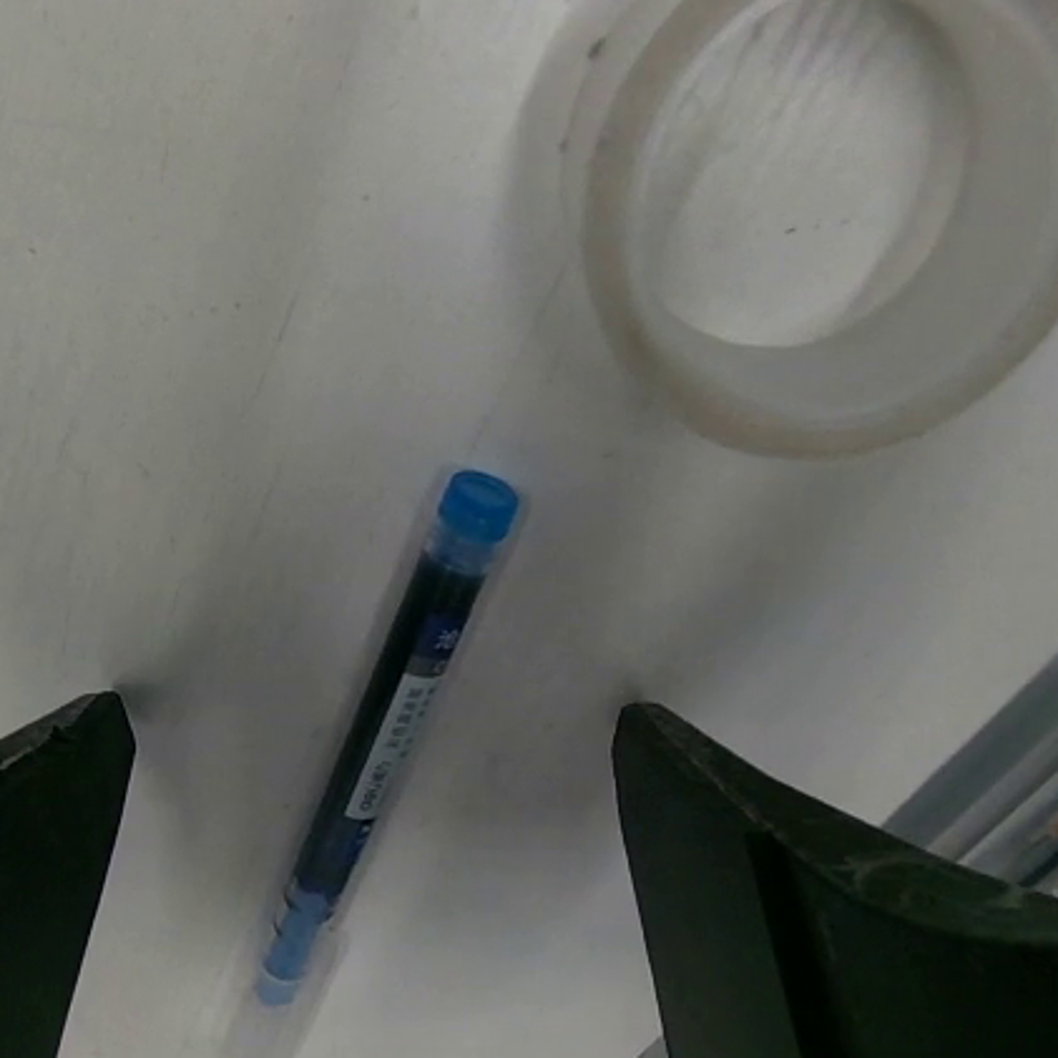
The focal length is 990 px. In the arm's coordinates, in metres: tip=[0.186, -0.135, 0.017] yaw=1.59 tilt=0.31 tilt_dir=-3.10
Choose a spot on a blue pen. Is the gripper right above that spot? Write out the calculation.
Blue pen: pixel (395, 692)
Where the gripper would land: (367, 723)
Error right in the picture ≈ 0.004 m
Error up in the picture ≈ 0.007 m
Picture right, in the arm's axes = (cos(yaw), sin(yaw)) = (cos(1.59), sin(1.59)) = (-0.019, 1.000)
Picture up, in the arm's axes = (-sin(yaw), cos(yaw)) = (-1.000, -0.019)
Move = error right · picture right + error up · picture up = 0.004 · (-0.019, 1.000) + 0.007 · (-1.000, -0.019) = (-0.007, 0.004) m
Target = tip + move = (0.186, -0.135) + (-0.007, 0.004) = (0.179, -0.131) m
Length of the move = √((-0.007)² + 0.004²) = 0.008 m
Lined up (within 0.02 m)? 0.008 < 0.02, so yes
